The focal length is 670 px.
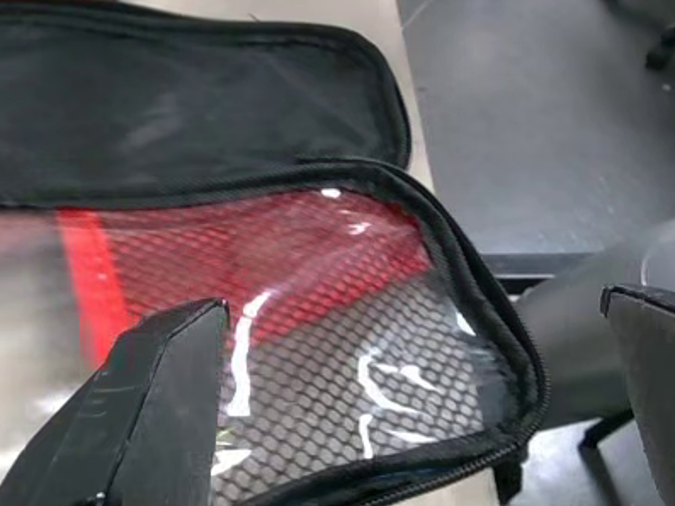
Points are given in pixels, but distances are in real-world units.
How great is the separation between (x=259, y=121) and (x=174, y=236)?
71 millimetres

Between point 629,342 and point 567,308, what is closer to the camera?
point 629,342

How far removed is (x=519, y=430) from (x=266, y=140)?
0.475 feet

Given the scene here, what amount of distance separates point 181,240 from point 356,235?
0.192 ft

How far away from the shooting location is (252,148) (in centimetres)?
25.9

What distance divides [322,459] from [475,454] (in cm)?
4.1

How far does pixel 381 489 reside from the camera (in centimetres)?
17.2

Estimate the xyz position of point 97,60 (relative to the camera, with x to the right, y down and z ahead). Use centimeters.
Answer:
(-10.3, -8.3, 28.7)

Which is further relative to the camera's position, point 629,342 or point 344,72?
point 344,72

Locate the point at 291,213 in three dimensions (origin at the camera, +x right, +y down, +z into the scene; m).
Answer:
(-0.016, -0.014, 0.235)

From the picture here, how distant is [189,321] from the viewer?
0.302ft

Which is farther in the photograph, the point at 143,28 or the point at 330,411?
the point at 143,28

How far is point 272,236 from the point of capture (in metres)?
0.228

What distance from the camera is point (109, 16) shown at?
0.998ft

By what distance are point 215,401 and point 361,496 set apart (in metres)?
0.086

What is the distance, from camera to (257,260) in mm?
221

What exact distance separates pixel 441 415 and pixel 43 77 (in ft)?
0.694

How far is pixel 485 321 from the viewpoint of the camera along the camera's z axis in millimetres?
208

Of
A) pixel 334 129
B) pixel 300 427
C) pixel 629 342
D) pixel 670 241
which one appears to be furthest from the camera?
pixel 670 241

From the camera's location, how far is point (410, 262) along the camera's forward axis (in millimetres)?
226

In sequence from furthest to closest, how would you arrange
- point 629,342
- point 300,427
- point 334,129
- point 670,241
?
point 670,241
point 334,129
point 300,427
point 629,342

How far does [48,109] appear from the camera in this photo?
10.44 inches

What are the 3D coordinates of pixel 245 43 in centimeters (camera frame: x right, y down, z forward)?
(-4.1, -9.5, 30.2)
